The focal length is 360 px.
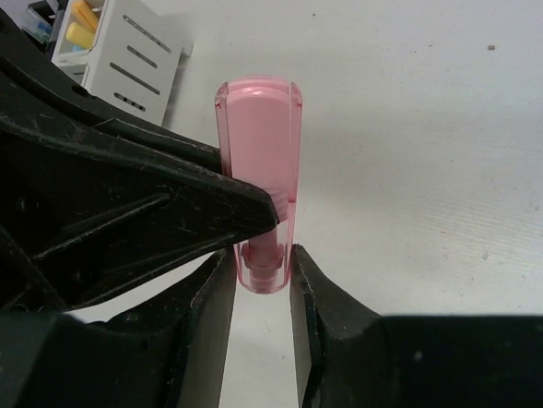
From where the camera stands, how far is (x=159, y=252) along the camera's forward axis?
0.130 m

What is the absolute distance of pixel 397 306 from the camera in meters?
0.331

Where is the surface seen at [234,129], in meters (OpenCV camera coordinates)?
(-0.011, -0.023, 0.113)

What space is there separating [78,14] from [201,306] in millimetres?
522

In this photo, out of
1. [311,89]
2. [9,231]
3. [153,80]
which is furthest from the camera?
[153,80]

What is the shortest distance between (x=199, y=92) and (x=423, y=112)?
30.9 centimetres

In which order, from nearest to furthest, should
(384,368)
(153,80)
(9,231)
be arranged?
(384,368)
(9,231)
(153,80)

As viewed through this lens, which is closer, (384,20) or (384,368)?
(384,368)

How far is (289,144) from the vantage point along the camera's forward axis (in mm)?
117

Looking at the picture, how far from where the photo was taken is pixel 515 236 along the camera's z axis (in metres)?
0.297

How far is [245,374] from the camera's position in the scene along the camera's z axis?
39.4cm

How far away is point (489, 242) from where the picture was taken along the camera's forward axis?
1.005 ft

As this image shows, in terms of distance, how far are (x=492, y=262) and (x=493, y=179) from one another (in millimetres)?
73

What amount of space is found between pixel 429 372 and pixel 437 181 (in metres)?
0.341

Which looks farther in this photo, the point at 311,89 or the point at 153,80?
the point at 153,80

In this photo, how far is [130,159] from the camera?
0.112 meters

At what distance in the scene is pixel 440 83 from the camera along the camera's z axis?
355 millimetres

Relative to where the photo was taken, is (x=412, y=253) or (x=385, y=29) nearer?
(x=412, y=253)

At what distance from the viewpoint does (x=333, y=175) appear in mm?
392

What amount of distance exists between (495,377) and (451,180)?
0.338 meters

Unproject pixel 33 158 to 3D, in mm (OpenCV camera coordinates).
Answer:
(-74, -14, 113)

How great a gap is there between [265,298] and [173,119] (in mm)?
298

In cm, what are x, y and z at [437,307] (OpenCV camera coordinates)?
(14.8, 9.3, 31.5)
